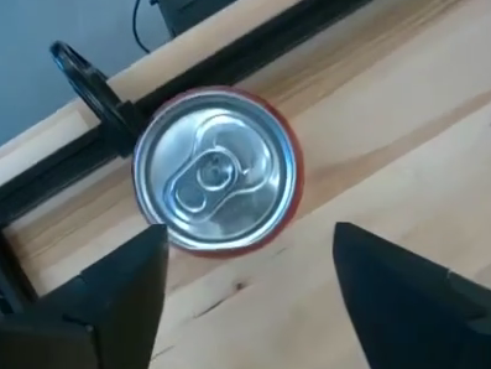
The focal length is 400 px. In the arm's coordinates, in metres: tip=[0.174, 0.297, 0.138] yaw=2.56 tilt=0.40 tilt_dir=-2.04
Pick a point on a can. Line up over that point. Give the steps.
Can: at (217, 167)
Going straight down, the gripper lands at: (252, 234)
Error right in the picture ≈ -0.012 m
Error up in the picture ≈ 0.022 m
Picture right, in the arm's axes = (cos(yaw), sin(yaw)) = (cos(2.56), sin(2.56)) = (-0.836, 0.549)
Picture up, in the arm's axes = (-sin(yaw), cos(yaw)) = (-0.549, -0.836)
Move = error right * picture right + error up * picture up = -0.012 * (-0.836, 0.549) + 0.022 * (-0.549, -0.836) = (-0.002, -0.025) m
Goal = tip + move = (0.174, 0.297) + (-0.002, -0.025) = (0.172, 0.272) m
Length of the move = sqrt((-0.002)^2 + (-0.025)^2) = 0.025 m
Lined up already (within 0.02 m)? 0.025 >= 0.02, so no
